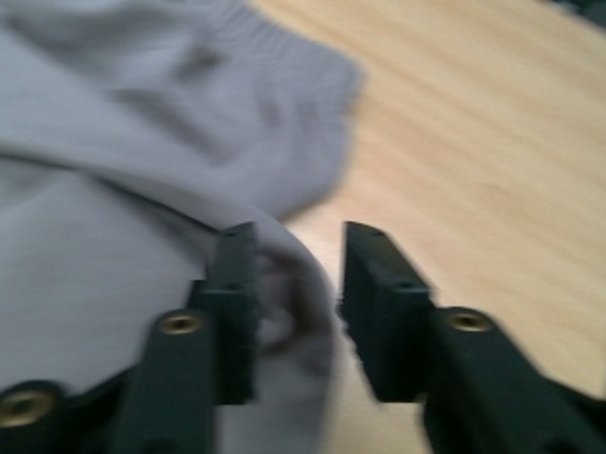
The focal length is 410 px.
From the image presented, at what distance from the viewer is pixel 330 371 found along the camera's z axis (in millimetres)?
162

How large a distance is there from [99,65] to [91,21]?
22 millimetres

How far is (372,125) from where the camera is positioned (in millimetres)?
220

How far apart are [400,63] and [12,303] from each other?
0.229 m

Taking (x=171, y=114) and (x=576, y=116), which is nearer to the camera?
(x=171, y=114)

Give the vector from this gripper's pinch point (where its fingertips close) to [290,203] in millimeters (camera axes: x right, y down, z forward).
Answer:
(-5, -17, 75)

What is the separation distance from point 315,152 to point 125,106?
0.306ft

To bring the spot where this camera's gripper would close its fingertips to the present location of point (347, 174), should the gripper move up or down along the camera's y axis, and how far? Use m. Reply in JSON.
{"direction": "up", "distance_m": 0.032}

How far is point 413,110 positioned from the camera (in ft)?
0.768

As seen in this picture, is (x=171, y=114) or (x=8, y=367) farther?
(x=171, y=114)

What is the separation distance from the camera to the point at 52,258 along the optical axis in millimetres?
150

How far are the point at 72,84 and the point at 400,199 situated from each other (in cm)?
16.6

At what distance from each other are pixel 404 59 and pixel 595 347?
18.0cm

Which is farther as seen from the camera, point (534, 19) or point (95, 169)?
point (534, 19)

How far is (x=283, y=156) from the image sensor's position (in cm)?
19.6

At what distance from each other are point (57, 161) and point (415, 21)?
0.745 feet

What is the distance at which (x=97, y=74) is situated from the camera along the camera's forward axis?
195 mm

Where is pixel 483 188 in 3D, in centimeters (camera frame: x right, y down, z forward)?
(9.5, -2.1, 22.6)

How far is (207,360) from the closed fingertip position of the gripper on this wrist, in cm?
5.6

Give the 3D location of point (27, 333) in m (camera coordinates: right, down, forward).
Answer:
(-0.094, 0.037, 0.133)

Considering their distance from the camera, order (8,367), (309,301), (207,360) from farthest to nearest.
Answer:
(309,301)
(8,367)
(207,360)

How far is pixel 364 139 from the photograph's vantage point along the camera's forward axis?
8.46 inches

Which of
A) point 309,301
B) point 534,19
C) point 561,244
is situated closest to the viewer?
point 309,301

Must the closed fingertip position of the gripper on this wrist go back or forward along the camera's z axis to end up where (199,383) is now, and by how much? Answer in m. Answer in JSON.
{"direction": "back", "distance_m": 0.057}

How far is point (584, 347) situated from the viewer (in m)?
0.204

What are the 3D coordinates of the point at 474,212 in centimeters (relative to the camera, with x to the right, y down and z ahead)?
(8.6, -0.7, 21.7)

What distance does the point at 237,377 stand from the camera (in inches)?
3.06
